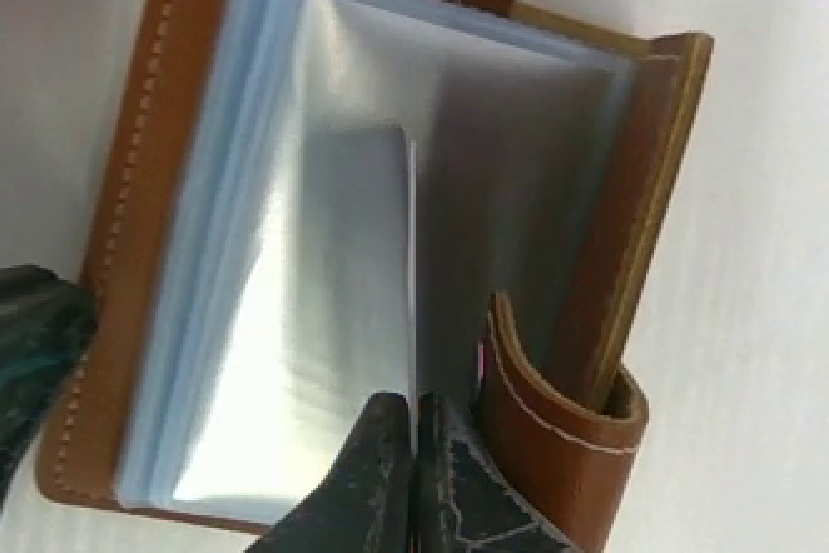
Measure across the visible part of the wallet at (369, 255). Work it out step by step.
Physical size ≈ 8.7 cm
Edges: (101, 193), (633, 316)
Size in pixels = sqrt((633 - 101)^2 + (316 - 193)^2) = 546 px
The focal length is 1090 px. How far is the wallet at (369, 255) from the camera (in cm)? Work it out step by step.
Distance from the camera = focal length * physical size / size in pixels = 1090 * 8.7 / 546 = 17.4 cm
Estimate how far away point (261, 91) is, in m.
0.174
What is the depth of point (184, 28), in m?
0.171
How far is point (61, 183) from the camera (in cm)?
17.5
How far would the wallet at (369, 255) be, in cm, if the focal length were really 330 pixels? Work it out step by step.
Distance from the camera = focal length * physical size / size in pixels = 330 * 8.7 / 546 = 5.3 cm
